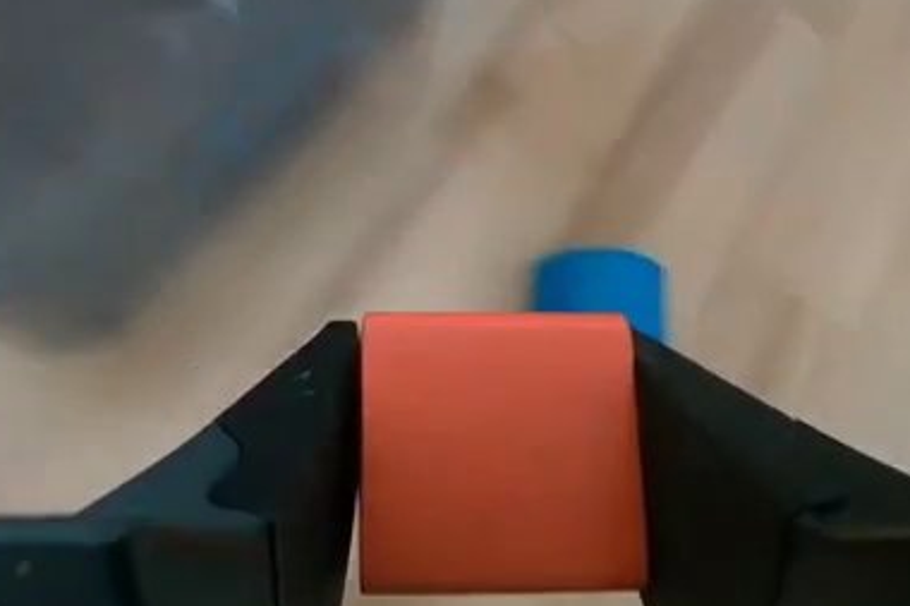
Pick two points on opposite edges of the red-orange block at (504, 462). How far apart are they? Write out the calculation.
Actual span ≈ 2.9 cm
Edge pixels: (504, 314), (504, 592)
Apparent span = 592 − 314 = 278 px
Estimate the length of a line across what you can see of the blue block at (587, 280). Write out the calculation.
Actual span ≈ 3.8 cm
Edge pixels: (532, 267), (667, 300)
Apparent span = √((667 − 532)² + (300 − 267)²) = 139 px
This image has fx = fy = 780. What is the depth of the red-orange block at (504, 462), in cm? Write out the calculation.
Distance from the camera = focal length × actual span / apparent span = 780 × 2.9 / 278 = 8.1 cm
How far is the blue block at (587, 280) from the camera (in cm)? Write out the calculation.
Distance from the camera = focal length × actual span / apparent span = 780 × 3.8 / 139 = 21.3 cm
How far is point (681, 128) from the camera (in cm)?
25.4
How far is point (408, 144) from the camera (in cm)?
23.6
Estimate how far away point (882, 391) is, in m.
0.232
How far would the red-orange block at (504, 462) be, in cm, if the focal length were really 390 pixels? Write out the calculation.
Distance from the camera = focal length × actual span / apparent span = 390 × 2.9 / 278 = 4.1 cm
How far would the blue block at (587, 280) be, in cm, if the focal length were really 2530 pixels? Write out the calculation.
Distance from the camera = focal length × actual span / apparent span = 2530 × 3.8 / 139 = 69.2 cm
